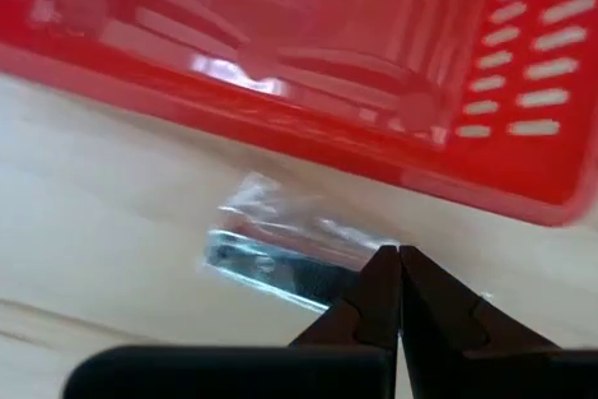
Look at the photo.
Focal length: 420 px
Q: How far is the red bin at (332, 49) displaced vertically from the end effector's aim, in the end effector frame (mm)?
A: 52 millimetres up.
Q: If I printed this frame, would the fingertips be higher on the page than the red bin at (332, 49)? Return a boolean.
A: False.
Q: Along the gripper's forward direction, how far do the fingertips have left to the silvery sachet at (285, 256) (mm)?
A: 15 millimetres.
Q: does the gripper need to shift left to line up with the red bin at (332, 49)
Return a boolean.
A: True
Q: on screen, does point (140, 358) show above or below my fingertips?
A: Below.
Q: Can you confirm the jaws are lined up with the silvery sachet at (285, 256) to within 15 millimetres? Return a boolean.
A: False
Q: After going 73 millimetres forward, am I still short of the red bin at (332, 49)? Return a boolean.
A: False
